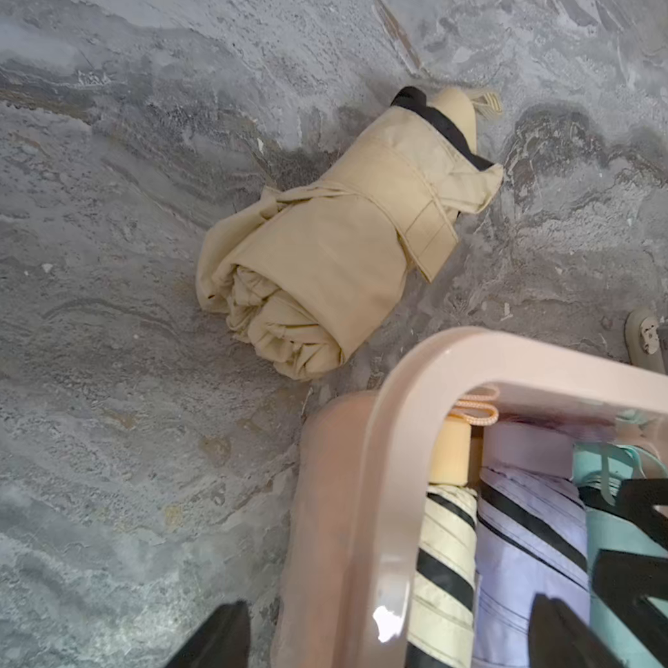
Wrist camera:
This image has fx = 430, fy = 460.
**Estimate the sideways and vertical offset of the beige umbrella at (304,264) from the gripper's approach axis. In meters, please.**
Left by 0.034 m, up by 0.045 m

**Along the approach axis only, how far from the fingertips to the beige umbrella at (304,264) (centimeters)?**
11.1 cm

